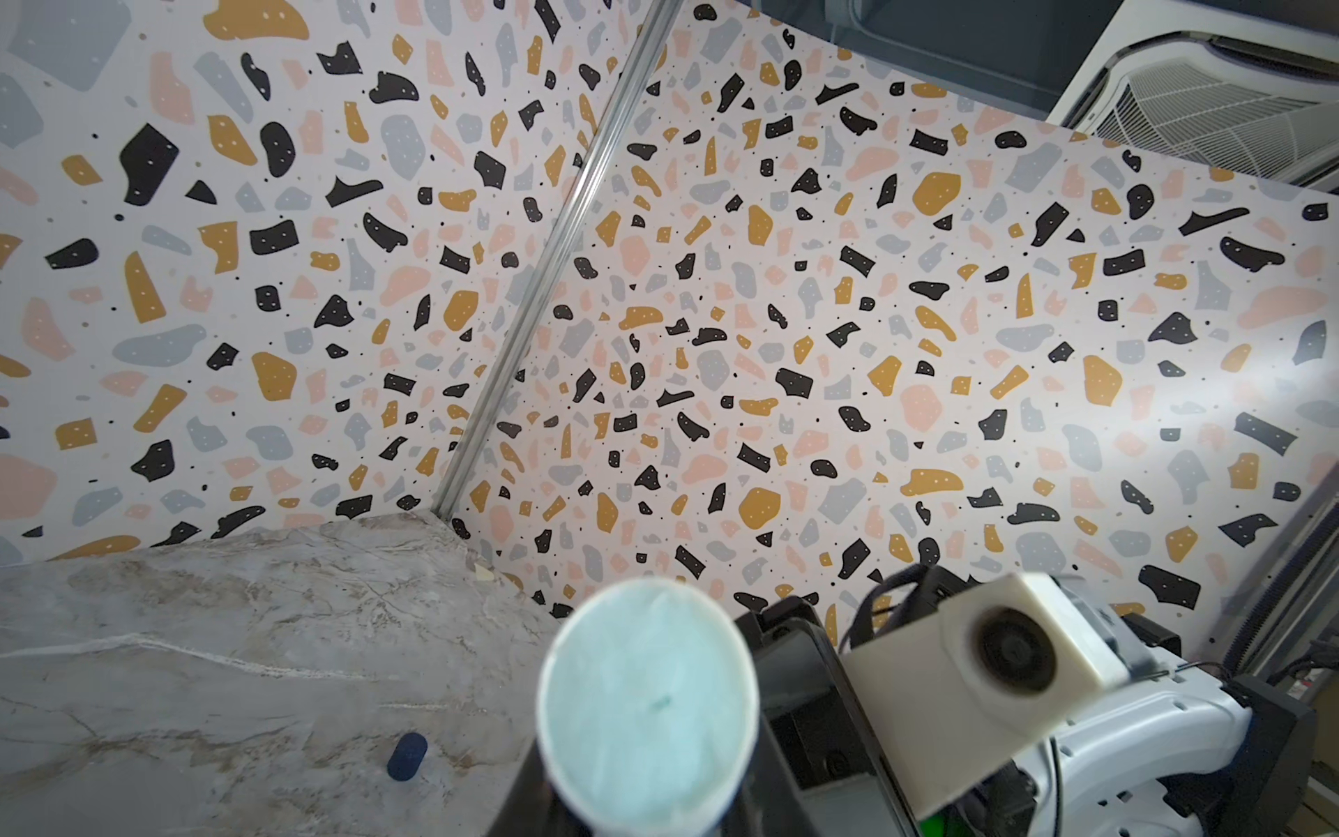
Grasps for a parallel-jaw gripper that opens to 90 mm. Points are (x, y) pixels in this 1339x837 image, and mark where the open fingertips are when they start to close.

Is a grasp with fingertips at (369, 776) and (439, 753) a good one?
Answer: Yes

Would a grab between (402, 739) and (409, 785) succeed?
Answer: Yes

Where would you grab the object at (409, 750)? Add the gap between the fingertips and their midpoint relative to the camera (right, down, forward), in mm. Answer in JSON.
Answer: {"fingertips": [[378, 752], [430, 770]], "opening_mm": 47, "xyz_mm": [-227, 265, 416]}

